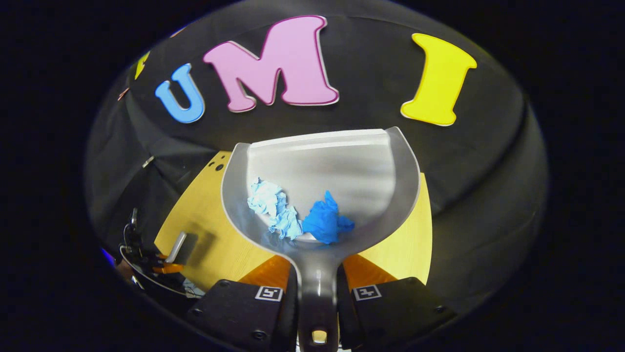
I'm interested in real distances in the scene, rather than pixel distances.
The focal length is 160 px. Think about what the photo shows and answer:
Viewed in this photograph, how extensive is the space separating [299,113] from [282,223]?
0.402 m

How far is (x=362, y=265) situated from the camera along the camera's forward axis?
10.0 centimetres

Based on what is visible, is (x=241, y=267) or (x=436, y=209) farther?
(x=436, y=209)

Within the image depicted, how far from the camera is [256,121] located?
495 mm

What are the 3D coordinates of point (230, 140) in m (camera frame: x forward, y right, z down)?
(0.619, -0.375, -0.202)

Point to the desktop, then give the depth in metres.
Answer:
[204, 230], 0.472 metres

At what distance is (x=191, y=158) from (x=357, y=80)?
963 millimetres

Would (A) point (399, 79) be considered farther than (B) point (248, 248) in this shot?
No

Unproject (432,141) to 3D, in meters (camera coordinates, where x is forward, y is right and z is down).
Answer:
(0.394, 0.395, -0.144)

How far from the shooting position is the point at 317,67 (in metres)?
0.288

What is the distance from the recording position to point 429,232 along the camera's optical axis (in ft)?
1.220

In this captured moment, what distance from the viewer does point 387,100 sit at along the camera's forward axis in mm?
334

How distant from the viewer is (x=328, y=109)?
1.351 feet

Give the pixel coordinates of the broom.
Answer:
[177,247]

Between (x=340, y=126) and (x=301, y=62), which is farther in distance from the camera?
(x=340, y=126)

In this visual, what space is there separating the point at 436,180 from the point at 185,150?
133.7 cm

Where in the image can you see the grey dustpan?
(322, 166)

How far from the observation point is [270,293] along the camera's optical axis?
61 mm

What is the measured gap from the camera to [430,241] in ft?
1.152

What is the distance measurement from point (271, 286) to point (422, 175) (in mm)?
684
